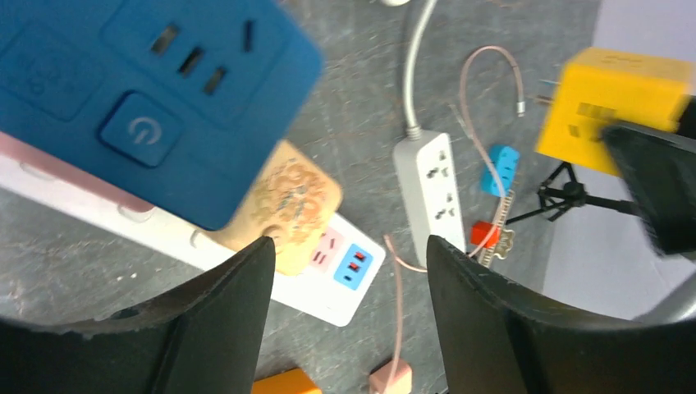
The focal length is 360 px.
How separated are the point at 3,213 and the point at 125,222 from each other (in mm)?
56

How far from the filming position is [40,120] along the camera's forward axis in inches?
2.52

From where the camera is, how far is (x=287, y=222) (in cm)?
17.4

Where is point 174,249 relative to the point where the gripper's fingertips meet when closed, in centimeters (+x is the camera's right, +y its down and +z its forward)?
(-9.9, 1.1, 5.0)

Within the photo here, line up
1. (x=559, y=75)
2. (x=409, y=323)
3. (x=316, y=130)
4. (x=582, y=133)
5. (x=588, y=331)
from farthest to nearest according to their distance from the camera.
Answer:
(x=559, y=75)
(x=409, y=323)
(x=316, y=130)
(x=582, y=133)
(x=588, y=331)

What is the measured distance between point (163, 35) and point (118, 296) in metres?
0.20

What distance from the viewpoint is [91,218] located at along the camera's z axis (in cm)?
17.0

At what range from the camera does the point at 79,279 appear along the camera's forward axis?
7.82 inches

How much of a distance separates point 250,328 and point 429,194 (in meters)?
0.26

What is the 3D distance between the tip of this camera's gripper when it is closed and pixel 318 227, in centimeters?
4.2

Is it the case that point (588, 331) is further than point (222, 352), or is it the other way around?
point (222, 352)

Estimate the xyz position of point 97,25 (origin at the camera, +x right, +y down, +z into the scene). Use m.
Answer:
(-0.049, -0.033, 0.067)

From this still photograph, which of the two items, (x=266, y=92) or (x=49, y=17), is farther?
(x=266, y=92)

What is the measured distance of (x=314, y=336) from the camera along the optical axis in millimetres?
329

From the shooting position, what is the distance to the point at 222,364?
87 millimetres

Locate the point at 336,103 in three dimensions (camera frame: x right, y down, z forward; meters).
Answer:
(-0.014, -0.076, 0.285)

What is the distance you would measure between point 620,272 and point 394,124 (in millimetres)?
600

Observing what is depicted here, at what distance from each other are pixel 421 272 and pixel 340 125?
0.22 meters

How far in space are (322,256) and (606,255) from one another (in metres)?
0.65

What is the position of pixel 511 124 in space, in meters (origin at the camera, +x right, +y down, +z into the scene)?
(0.214, -0.100, 0.480)

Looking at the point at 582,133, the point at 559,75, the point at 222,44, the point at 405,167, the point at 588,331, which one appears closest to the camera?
the point at 588,331

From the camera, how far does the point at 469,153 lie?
428mm

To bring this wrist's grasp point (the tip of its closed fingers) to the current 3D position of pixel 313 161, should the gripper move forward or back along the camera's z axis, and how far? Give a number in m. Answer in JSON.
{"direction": "forward", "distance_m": 0.134}

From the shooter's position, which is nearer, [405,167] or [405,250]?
[405,167]

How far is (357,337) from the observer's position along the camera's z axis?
14.51 inches

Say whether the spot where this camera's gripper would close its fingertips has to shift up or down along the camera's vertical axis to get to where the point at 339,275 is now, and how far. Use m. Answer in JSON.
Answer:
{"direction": "down", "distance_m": 0.044}

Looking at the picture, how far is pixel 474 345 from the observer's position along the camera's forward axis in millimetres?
89
